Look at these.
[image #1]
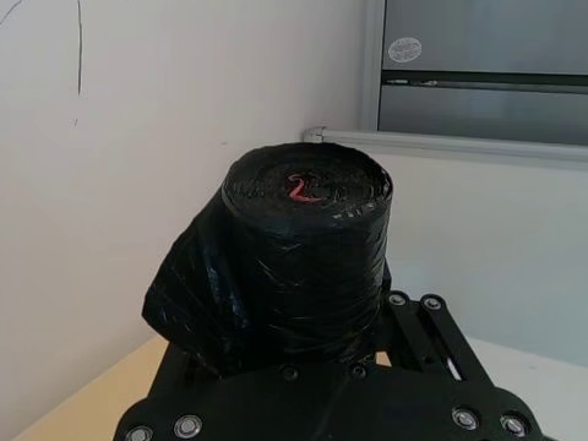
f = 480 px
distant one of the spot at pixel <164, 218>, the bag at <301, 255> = the spot at pixel <164, 218>
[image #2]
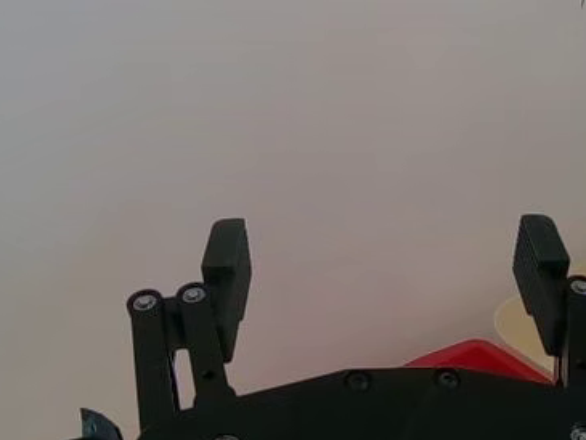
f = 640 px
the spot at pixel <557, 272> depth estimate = 16 centimeters
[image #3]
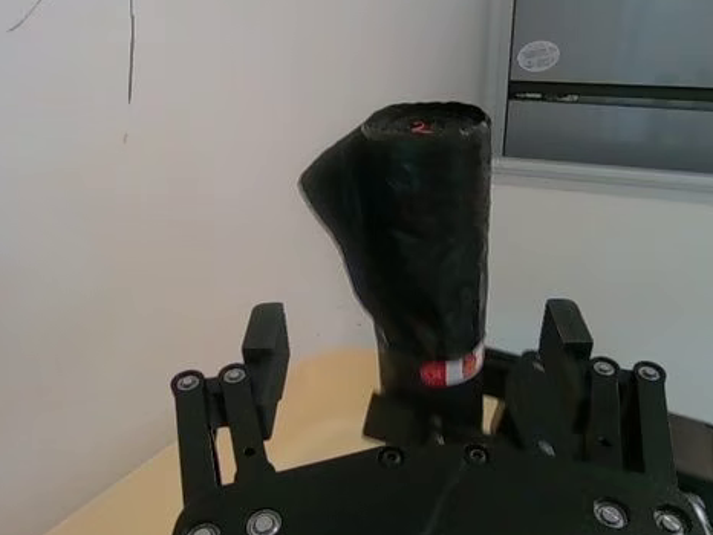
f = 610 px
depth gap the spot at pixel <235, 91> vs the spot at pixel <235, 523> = 36 centimeters
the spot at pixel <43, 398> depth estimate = 39 centimeters
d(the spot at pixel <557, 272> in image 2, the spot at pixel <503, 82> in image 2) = 38 centimeters
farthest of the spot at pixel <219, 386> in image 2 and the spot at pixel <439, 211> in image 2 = the spot at pixel <439, 211> in image 2
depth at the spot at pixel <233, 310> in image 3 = 52 centimeters
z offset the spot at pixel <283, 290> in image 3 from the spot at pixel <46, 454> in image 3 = 17 centimeters
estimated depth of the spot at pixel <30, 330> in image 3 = 37 centimeters
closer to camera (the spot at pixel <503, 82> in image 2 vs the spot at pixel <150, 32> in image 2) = the spot at pixel <150, 32> in image 2
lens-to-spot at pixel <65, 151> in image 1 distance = 39 centimeters
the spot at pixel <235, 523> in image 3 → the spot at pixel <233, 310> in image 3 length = 42 centimeters
